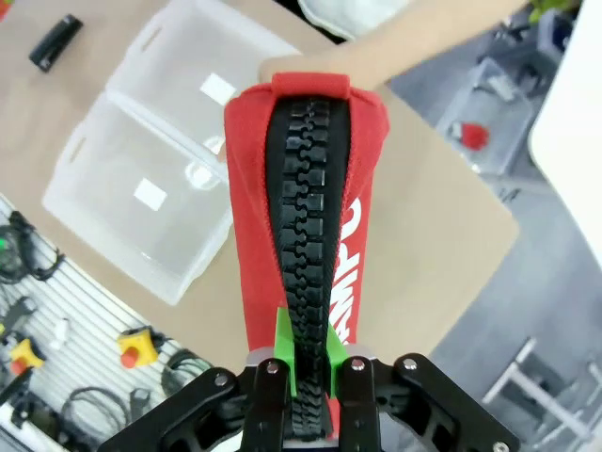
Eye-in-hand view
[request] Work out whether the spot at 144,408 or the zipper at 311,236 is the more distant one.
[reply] spot at 144,408
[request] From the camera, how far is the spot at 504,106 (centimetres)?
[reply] 145.3
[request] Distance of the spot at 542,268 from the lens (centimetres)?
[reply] 167.6
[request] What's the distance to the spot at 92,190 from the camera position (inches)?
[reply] 20.6
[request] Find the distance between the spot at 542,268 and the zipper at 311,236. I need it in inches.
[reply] 84.3
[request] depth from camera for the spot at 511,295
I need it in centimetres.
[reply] 167.3
